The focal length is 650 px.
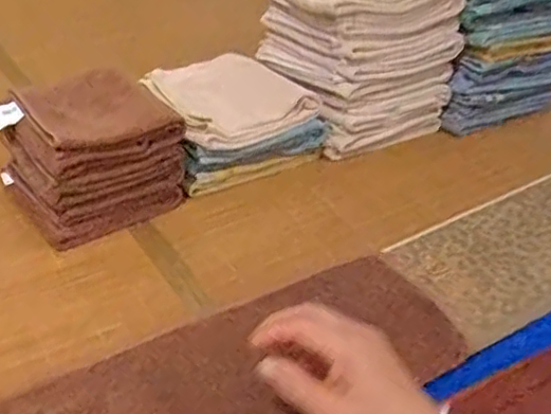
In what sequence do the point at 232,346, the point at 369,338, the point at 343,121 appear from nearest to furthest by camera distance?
the point at 369,338, the point at 232,346, the point at 343,121

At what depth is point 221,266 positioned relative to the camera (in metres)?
0.613

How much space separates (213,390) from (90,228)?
0.212 metres

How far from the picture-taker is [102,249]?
60.9 centimetres

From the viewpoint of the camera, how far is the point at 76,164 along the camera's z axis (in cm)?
57.2

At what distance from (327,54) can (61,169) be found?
13.17 inches

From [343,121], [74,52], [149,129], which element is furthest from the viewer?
[74,52]

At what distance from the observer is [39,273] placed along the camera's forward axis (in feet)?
1.887

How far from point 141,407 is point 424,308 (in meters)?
0.270

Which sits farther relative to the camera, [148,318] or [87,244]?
[87,244]

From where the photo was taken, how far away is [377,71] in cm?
74.7

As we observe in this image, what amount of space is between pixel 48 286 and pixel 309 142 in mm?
338

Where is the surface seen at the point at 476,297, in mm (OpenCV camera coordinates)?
(183, 84, 630)

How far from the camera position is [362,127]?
76.8cm

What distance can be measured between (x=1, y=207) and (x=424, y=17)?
1.634ft

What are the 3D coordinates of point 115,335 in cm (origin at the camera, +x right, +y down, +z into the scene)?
(-13.4, 10.7, 52.7)

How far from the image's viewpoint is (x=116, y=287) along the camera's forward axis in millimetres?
574

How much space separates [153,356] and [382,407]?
19.3 centimetres

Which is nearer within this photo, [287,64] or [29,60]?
[287,64]

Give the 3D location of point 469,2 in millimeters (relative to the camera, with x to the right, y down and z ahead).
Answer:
(209, -224, 757)

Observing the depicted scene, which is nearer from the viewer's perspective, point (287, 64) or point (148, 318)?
point (148, 318)

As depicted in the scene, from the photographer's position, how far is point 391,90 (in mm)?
771

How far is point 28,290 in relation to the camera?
55.5cm
